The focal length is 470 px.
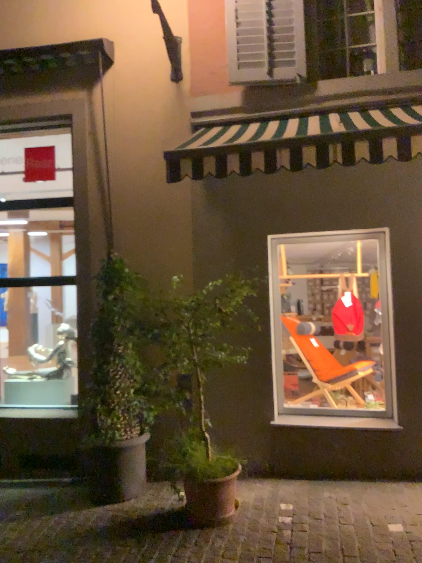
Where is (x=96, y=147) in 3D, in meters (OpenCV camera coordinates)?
(-1.16, -1.30, 4.82)

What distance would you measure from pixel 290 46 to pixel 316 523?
4037mm

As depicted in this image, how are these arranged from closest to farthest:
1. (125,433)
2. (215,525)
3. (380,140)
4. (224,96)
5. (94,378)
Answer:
(380,140) < (215,525) < (125,433) < (94,378) < (224,96)

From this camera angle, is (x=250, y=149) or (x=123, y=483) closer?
(x=250, y=149)

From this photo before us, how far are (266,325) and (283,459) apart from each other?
1.23 m

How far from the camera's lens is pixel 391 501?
3.65 metres

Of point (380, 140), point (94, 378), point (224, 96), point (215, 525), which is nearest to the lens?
point (380, 140)

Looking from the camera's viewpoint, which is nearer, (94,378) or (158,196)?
(94,378)

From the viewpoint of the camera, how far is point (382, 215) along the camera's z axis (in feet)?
14.0

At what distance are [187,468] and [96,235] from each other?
245 centimetres

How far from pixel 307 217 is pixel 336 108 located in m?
0.99

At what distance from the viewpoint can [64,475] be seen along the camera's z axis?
15.1 ft

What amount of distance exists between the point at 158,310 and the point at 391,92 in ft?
9.36

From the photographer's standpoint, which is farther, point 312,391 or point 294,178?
point 312,391

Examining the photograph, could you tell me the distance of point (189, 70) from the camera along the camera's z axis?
185 inches

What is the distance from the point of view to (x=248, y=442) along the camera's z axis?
14.6 ft

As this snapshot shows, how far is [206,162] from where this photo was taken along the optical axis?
3.28m

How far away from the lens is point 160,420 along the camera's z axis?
371 cm

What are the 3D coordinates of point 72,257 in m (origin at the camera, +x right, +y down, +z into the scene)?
(-1.45, -0.19, 4.98)

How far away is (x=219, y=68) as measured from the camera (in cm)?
464

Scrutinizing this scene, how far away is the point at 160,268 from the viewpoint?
4.68m

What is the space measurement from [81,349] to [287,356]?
2084 mm

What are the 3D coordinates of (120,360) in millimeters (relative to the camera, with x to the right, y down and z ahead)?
(-747, 714, 3961)
